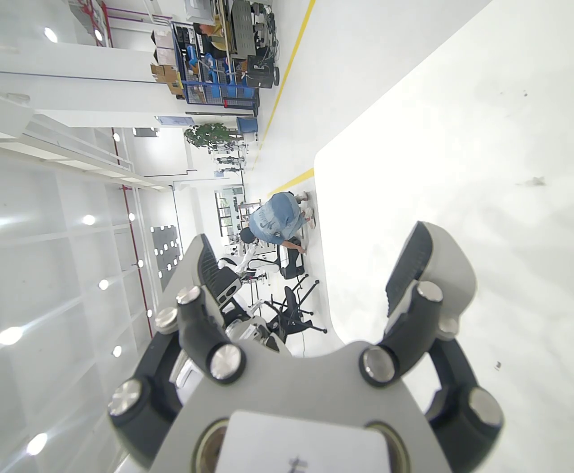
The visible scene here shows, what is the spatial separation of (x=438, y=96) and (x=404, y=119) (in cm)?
5.3

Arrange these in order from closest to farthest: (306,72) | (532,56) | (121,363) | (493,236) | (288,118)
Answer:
(532,56)
(493,236)
(306,72)
(288,118)
(121,363)

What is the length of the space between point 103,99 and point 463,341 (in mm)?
6101

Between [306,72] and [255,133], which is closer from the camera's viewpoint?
[306,72]

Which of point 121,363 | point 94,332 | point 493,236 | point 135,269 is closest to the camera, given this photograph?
point 493,236

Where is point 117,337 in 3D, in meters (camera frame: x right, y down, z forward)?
(-4.360, 2.707, 4.680)

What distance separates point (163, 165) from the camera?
605.2 cm

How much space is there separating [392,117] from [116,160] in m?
7.305

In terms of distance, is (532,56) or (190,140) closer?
(532,56)

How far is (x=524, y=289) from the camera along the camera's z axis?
7.76 inches

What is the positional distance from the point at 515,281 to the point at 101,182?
7.121 meters

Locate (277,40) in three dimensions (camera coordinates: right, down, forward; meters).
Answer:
(-0.407, -2.742, 3.037)

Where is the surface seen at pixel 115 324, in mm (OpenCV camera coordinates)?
(-4478, 2456, 4762)

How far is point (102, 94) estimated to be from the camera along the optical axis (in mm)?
3922

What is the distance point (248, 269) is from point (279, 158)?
6.767ft

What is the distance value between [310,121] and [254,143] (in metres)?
3.686

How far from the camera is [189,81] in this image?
156.48 inches

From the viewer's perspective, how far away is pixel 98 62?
150.44 inches

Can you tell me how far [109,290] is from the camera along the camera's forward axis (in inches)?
185.68

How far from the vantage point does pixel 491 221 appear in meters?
0.216

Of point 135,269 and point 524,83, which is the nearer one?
point 524,83

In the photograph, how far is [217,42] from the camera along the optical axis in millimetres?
3266

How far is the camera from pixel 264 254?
12.089 ft
